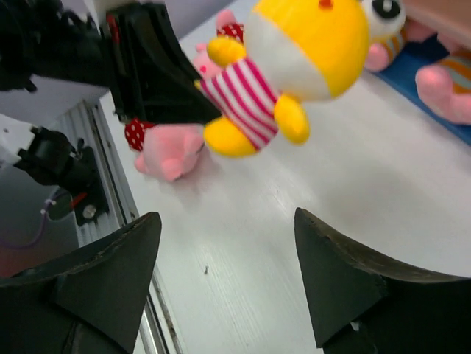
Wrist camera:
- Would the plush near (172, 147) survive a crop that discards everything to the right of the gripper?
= yes
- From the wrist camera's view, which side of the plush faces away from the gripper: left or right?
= left
